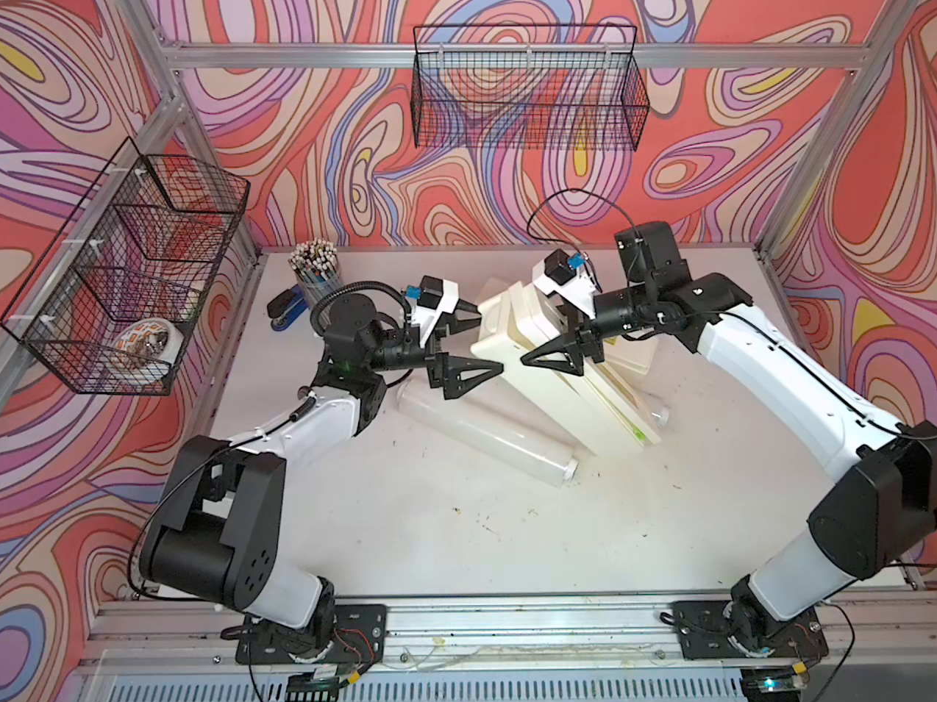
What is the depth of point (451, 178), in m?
1.132
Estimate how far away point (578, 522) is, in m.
0.852
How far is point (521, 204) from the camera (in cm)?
118.4
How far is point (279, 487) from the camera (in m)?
0.466
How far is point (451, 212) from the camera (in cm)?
119.4
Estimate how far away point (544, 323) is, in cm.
65.2
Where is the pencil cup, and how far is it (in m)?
(315, 264), 0.950 m
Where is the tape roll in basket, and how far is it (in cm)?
(156, 339), 74.3 cm
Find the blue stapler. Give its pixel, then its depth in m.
(286, 305), 1.073 m
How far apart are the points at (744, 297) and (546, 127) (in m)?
0.601
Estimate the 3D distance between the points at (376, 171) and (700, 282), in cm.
72.4
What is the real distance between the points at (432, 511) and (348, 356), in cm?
42.8
